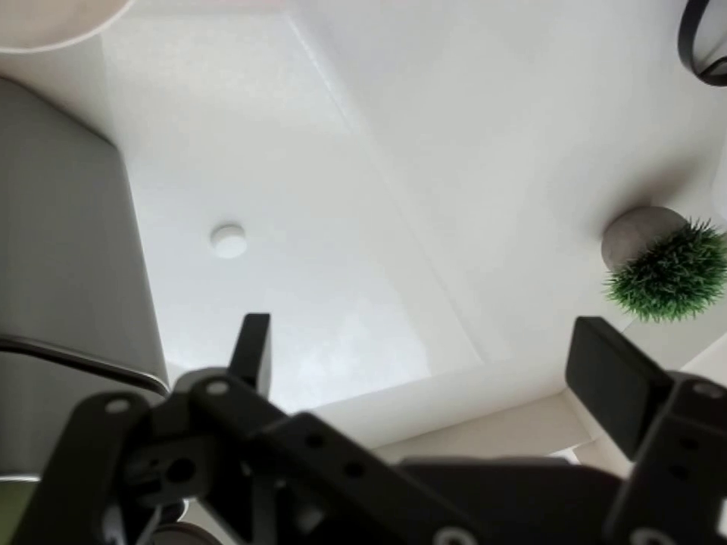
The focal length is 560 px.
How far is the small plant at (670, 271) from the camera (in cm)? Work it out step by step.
Physical size ≈ 8.3 cm
Edges: (651, 245), (699, 312)
Size in pixels = √((699 - 651)² + (312 - 245)²) = 82 px
Depth = focal length · physical size / size in pixels = 560 · 8.3 / 82 = 56.7 cm
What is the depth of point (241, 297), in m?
0.512
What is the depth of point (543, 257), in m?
0.650
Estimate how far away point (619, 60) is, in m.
0.432
